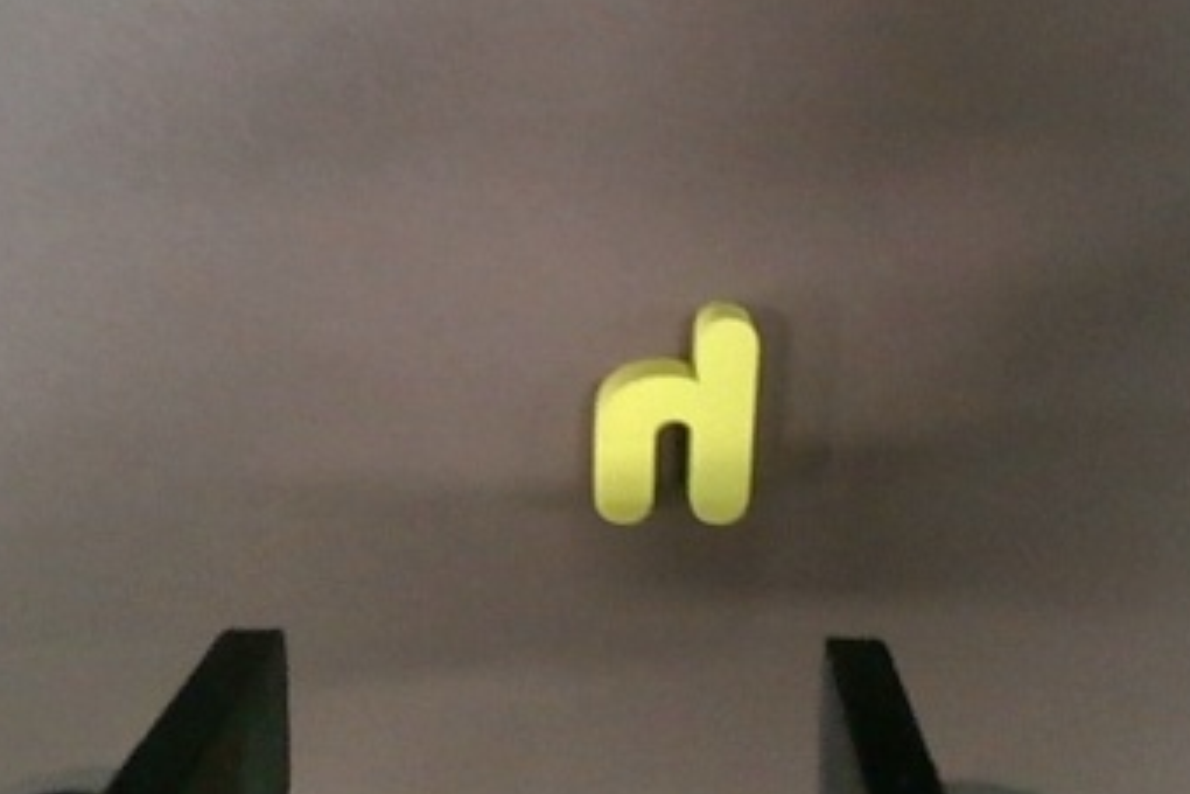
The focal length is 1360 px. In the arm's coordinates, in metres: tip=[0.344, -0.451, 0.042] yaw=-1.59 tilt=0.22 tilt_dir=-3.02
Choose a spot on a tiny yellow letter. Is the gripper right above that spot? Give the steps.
Tiny yellow letter: at (684, 417)
Going straight down, the gripper lands at: (561, 523)
Error right in the picture ≈ 0.019 m
Error up in the picture ≈ 0.021 m
Picture right, in the arm's axes = (cos(yaw), sin(yaw)) = (cos(-1.59), sin(-1.59)) = (-0.019, -1.000)
Picture up, in the arm's axes = (-sin(yaw), cos(yaw)) = (1.000, -0.019)
Move = error right × picture right + error up × picture up = 0.019 × (-0.019, -1.000) + 0.021 × (1.000, -0.019) = (0.021, -0.019) m
Target = tip + move = (0.344, -0.451) + (0.021, -0.019) = (0.365, -0.470) m
Distance to move = √(0.021² + (-0.019)²) = 0.028 m
Lined up (within 0.02 m)? 0.028 ≥ 0.02, so no
